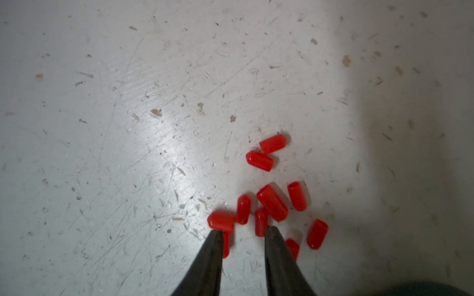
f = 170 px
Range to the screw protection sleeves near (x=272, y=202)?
Looks like 11.1 cm.
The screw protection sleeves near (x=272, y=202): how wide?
Probably around 1.2 cm.
